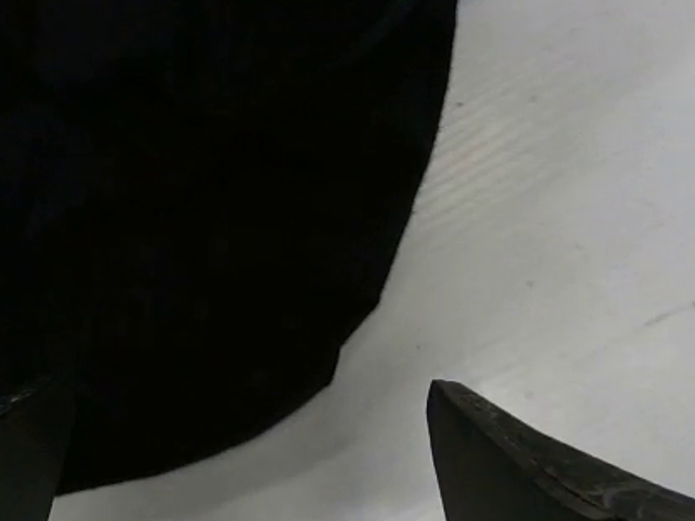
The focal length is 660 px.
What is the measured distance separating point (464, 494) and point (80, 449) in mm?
133

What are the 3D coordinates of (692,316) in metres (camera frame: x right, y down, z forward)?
(0.109, 0.018, 0.223)

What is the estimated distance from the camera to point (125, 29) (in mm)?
191

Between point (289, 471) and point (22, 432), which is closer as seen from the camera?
point (22, 432)

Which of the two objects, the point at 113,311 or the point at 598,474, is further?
the point at 113,311

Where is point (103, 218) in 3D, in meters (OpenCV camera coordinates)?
(-0.077, -0.013, 0.204)

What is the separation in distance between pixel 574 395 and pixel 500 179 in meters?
0.074

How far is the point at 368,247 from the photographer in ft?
0.702

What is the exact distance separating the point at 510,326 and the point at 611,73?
8.8cm

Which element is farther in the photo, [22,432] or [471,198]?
[471,198]

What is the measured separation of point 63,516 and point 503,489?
0.545 ft

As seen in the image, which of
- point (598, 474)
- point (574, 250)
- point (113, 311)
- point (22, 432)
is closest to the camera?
point (598, 474)

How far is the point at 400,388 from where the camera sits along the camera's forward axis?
8.50 inches

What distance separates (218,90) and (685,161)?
0.150 meters

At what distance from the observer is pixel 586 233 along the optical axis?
0.224m

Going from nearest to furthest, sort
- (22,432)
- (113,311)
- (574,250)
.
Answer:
1. (22,432)
2. (113,311)
3. (574,250)

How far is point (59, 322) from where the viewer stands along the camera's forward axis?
0.661 feet

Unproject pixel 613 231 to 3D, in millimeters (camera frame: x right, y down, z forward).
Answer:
(85, -9, 225)

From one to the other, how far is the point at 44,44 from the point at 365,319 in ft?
0.429

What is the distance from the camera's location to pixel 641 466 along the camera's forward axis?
0.712ft

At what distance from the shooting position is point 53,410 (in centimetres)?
13.2

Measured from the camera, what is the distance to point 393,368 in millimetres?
217

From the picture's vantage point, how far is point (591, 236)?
22.4 centimetres
